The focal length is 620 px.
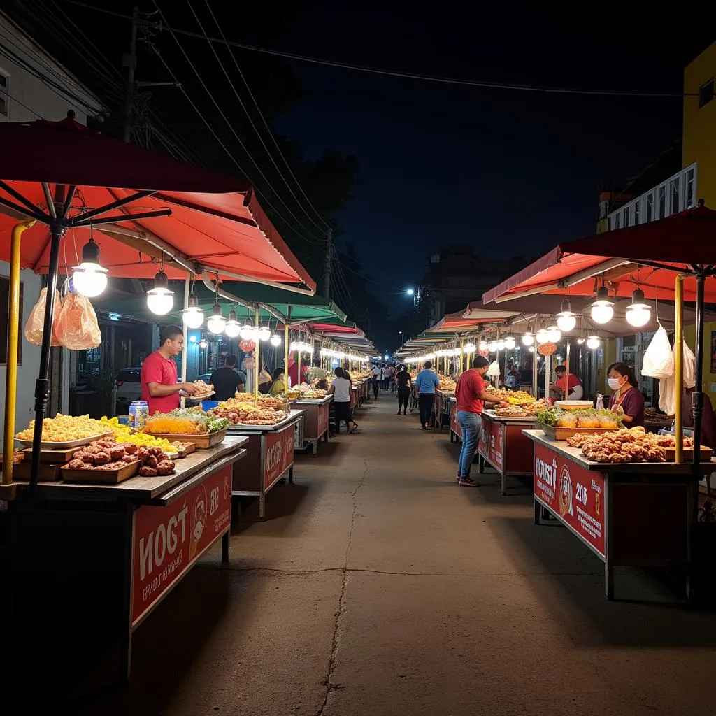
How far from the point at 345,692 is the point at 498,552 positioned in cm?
354

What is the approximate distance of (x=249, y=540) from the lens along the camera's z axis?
7250mm

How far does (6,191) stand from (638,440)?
19.2ft

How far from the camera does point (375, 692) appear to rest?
12.7 feet

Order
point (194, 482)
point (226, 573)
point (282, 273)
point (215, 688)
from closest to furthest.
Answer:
point (215, 688)
point (194, 482)
point (226, 573)
point (282, 273)

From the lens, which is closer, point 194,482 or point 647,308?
point 194,482

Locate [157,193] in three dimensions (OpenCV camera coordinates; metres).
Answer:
(-1.48, -1.21, 4.56)

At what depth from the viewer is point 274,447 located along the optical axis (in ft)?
29.4

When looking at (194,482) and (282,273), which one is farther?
(282,273)

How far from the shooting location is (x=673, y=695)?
12.7 ft

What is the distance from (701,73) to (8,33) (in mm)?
18330

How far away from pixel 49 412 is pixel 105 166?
1268 centimetres

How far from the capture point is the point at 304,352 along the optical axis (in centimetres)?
2389

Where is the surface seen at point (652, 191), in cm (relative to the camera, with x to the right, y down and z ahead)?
(1103, -623, 2317)

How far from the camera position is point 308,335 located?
21.5 m

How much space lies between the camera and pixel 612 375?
8773 millimetres

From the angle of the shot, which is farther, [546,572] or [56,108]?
[56,108]

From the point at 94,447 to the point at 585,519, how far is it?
184 inches

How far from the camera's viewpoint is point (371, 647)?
449 centimetres

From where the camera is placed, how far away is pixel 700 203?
597 cm

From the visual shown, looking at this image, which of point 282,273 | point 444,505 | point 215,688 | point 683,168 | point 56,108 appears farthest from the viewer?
point 683,168

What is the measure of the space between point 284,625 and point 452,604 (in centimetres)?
148

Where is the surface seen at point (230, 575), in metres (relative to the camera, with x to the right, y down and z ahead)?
(-1.24, 2.11, 6.02)
